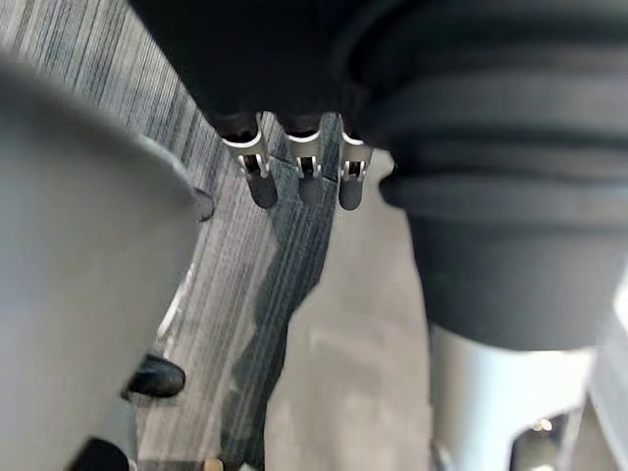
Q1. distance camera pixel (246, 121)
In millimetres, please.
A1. 113 millimetres

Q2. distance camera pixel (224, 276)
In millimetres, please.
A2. 647 millimetres

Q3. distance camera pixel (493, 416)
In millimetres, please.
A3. 64 millimetres

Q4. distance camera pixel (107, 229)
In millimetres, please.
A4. 135 millimetres

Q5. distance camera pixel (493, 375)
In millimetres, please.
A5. 62 millimetres

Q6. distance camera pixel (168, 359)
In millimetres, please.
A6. 618 millimetres

